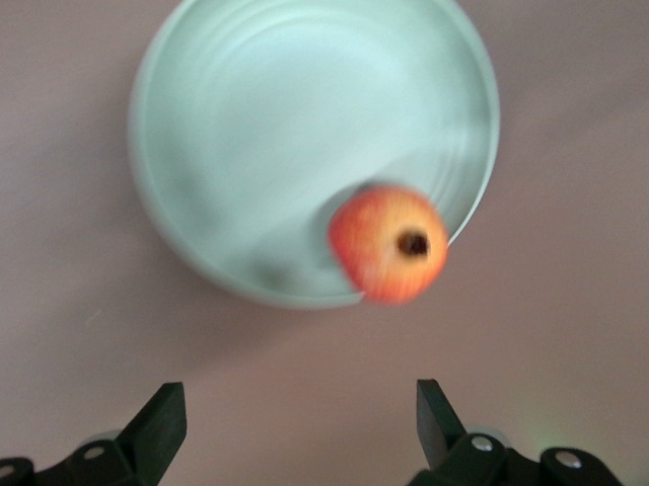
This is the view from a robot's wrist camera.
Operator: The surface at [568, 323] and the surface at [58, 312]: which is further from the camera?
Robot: the surface at [568, 323]
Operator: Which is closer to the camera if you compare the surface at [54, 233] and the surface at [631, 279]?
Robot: the surface at [54, 233]
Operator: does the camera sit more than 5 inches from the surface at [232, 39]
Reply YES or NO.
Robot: YES
